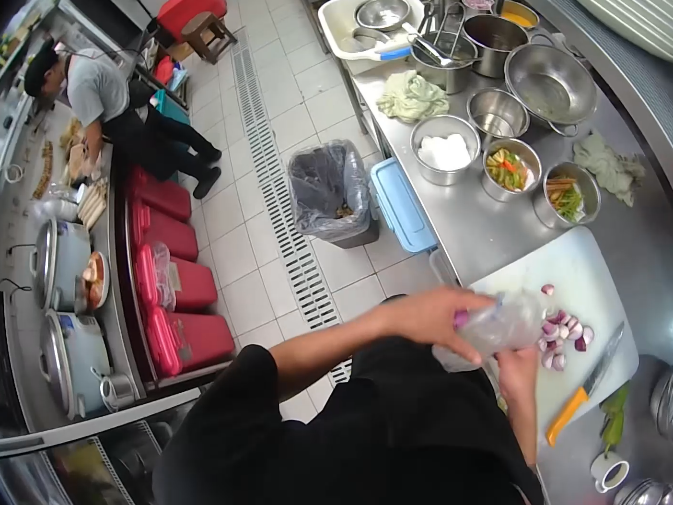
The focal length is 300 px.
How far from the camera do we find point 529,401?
0.300 m

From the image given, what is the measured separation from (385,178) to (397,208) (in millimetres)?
121

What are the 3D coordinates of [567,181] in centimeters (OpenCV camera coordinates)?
(49.6, -16.5, 49.2)

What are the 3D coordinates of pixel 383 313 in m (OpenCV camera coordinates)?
(0.055, 0.073, 0.349)

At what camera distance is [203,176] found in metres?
1.855

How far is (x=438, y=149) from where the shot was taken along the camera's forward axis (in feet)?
1.970

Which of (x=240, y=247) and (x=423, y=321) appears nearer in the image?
(x=423, y=321)

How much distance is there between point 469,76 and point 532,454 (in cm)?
82.0

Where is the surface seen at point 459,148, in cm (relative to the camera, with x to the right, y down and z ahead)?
(26.4, -23.6, 58.9)

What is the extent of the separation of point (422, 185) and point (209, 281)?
1.488m

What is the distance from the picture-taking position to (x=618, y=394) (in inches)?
14.98

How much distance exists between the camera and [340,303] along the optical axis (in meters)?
1.503

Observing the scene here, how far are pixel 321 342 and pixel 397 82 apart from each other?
2.135 feet

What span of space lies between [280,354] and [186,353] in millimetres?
1114

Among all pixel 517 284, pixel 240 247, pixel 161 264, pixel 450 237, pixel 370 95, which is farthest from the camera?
pixel 240 247

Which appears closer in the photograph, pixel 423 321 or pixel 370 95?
pixel 423 321

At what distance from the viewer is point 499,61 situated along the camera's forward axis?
56.7cm

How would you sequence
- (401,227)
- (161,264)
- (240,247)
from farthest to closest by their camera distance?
(240,247) > (161,264) > (401,227)

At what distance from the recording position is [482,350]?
0.333 metres

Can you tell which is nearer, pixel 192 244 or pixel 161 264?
pixel 161 264

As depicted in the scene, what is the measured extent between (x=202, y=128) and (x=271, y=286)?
4.714ft

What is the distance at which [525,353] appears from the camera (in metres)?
0.320

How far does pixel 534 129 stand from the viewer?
1.944 ft
